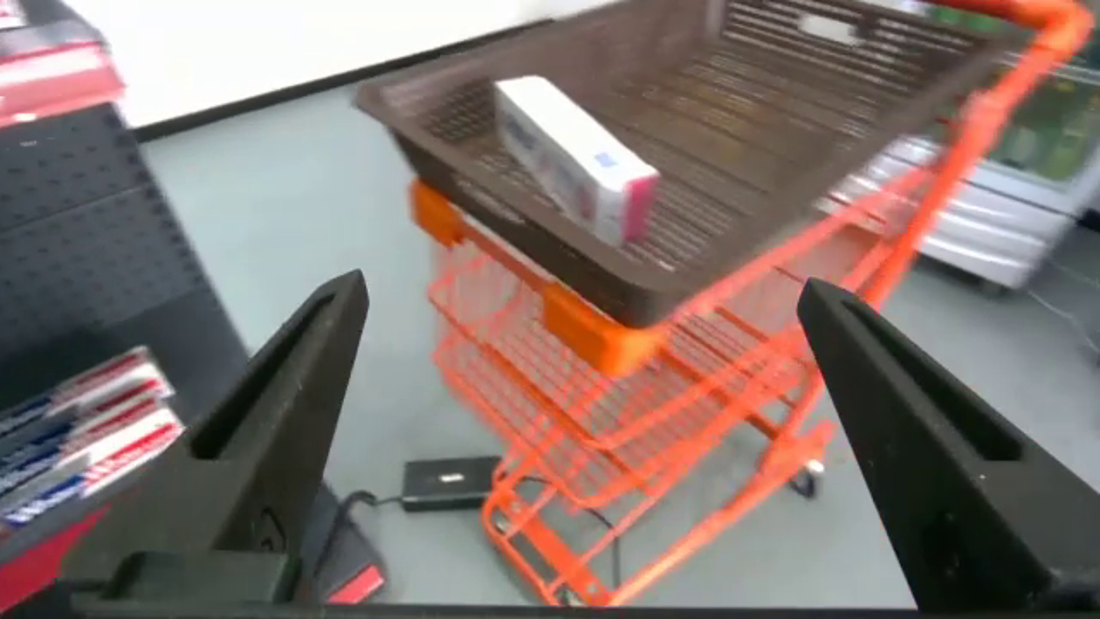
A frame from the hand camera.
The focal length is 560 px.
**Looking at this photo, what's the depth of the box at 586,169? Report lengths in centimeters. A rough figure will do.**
Its depth is about 41 cm.

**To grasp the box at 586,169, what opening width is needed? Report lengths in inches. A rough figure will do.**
roughly 3 in

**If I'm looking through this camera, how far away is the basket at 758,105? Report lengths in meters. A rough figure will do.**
About 0.55 m.

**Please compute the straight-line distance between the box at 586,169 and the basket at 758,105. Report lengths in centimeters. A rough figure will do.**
They're about 25 cm apart.

